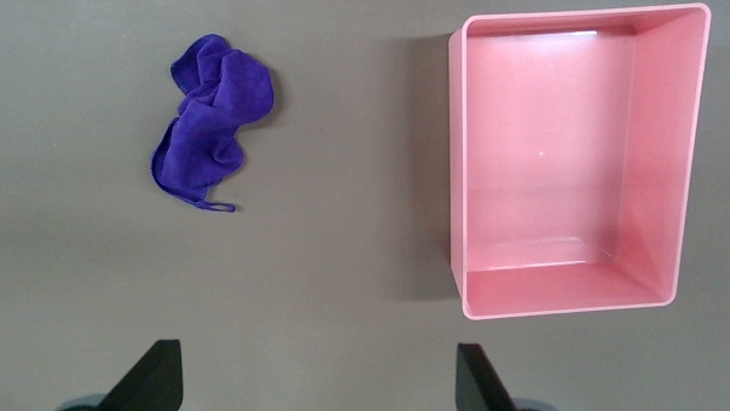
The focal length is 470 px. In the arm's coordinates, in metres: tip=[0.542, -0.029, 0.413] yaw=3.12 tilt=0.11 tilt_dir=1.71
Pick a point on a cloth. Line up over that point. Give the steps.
Cloth: at (226, 86)
Going straight down, the gripper lands at: (336, 155)
Offset right in the image ≈ -0.114 m
Offset up in the image ≈ 0.086 m
Image right, in the arm's axes = (cos(yaw), sin(yaw)) = (cos(3.12), sin(3.12)) = (-1.000, 0.022)
Image up, in the arm's axes = (-sin(yaw), cos(yaw)) = (-0.022, -1.000)
Move = offset right × image right + offset up × image up = -0.114 × (-1.000, 0.022) + 0.086 × (-0.022, -1.000) = (0.112, -0.089) m
New position = tip + move = (0.542, -0.029) + (0.112, -0.089) = (0.654, -0.118) m
Distance to move = √(0.112² + (-0.089)²) = 0.143 m
Already lined up (within 0.02 m)? 0.143 ≥ 0.02, so no
